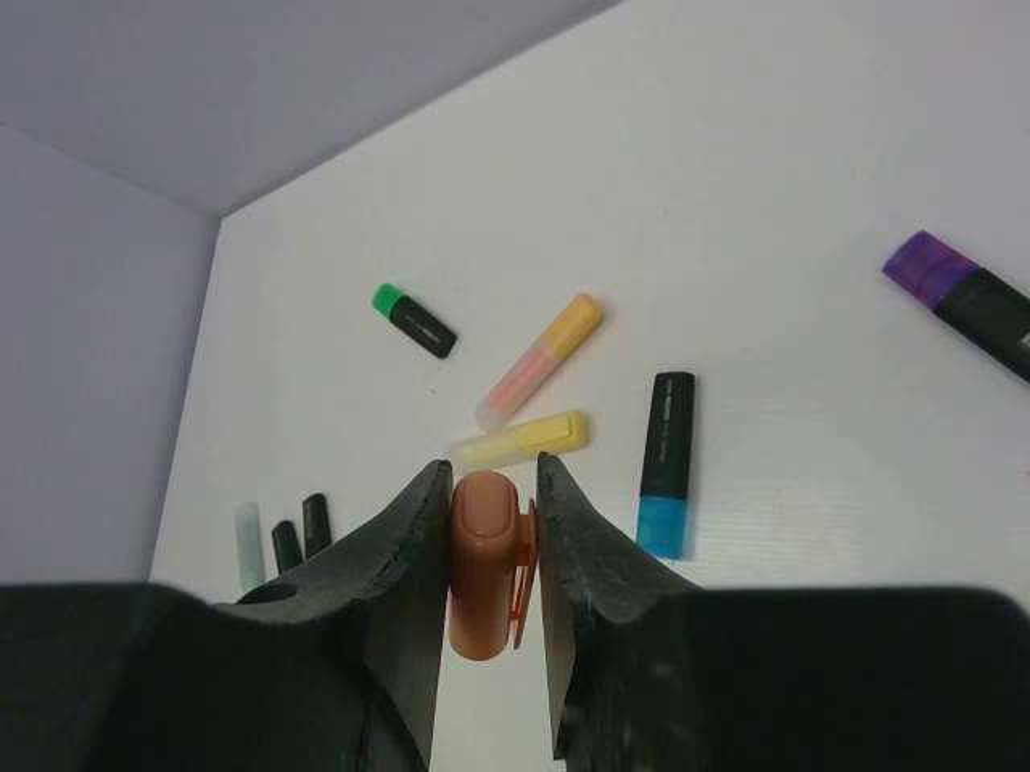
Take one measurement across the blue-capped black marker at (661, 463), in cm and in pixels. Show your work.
True span ≈ 2.4 cm
Edges: (644, 462), (689, 466)
Apparent span = sqrt((689 - 644)^2 + (466 - 462)^2) = 45 px
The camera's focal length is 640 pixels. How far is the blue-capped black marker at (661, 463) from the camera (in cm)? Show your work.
Depth = focal length * true span / apparent span = 640 * 2.4 / 45 = 34.1 cm
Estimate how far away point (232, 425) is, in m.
0.693
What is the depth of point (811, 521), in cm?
30.8
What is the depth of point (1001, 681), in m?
0.031
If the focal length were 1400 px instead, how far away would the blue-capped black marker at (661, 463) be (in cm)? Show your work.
Depth = focal length * true span / apparent span = 1400 * 2.4 / 45 = 74.7 cm
